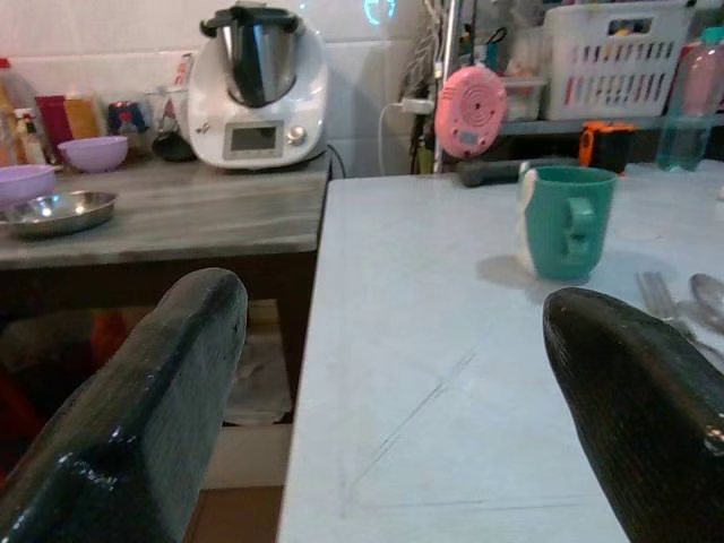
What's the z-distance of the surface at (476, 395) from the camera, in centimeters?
about 28.8 cm
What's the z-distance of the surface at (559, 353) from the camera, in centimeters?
about 9.4 cm
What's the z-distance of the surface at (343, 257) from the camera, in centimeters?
about 51.5 cm
